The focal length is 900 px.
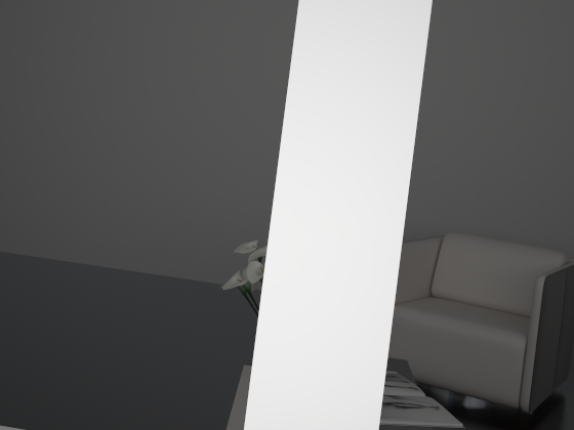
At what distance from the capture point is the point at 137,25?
20.4 feet

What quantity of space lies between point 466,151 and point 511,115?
39 centimetres

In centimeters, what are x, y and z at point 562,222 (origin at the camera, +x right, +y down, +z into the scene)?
(184, 4, 616)

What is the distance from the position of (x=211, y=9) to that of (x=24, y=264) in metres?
2.15

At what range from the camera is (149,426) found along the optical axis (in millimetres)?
3475

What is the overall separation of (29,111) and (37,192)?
0.58 meters

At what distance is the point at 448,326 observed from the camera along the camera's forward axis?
4.26 m

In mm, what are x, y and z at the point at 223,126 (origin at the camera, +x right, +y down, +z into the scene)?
(-439, -615, 6248)

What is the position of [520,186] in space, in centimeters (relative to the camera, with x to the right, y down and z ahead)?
(157, -19, 615)

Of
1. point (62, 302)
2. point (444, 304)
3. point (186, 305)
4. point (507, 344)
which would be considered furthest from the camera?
point (186, 305)

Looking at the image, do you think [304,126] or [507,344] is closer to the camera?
[304,126]

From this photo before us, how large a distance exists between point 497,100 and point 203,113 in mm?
2015

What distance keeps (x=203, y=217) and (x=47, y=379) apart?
102 inches

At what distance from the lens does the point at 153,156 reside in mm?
6300

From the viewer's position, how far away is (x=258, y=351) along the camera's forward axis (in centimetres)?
56

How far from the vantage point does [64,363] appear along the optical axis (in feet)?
13.4

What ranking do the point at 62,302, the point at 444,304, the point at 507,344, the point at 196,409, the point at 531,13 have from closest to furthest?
the point at 196,409 < the point at 507,344 < the point at 444,304 < the point at 62,302 < the point at 531,13

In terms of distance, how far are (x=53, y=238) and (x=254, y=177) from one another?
1.49m

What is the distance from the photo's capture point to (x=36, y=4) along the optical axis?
20.5ft

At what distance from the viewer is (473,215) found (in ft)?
20.3

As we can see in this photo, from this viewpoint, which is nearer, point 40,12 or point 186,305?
point 186,305

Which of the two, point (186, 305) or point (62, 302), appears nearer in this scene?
point (62, 302)

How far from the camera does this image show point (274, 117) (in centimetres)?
622
